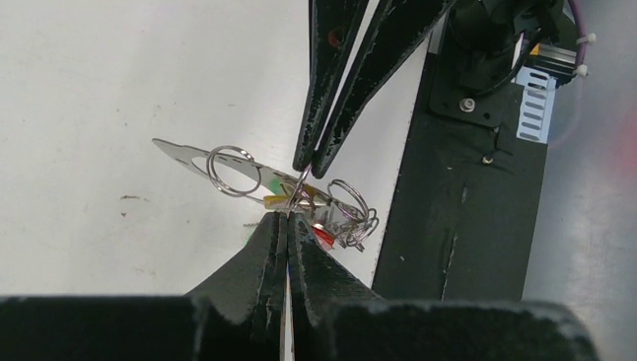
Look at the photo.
The range from the camera to pixel (x=577, y=303) is 0.40 m.
Measured point to point, pixel (x=197, y=260) and pixel (x=514, y=279) are 0.28 m apart.
The distance from the camera to pixel (x=91, y=110) is 0.39 m.
The image puts pixel (x=197, y=260) at a depth of 0.38 m.
The actual distance between pixel (x=188, y=249) and pixel (x=91, y=110) is close to 0.16 m.
